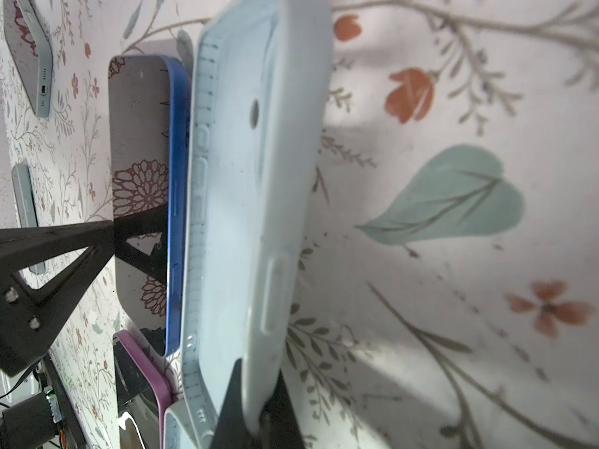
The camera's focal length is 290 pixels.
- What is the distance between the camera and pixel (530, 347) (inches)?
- Maybe 2.7 in.
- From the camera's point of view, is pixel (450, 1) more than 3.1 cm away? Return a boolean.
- true
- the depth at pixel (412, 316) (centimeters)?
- I'd estimate 8.2 cm.
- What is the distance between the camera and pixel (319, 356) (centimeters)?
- Roughly 10.1 cm from the viewpoint.
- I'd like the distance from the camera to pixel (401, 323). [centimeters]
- I'd say 8.4 cm.
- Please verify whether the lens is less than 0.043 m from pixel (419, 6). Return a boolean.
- false
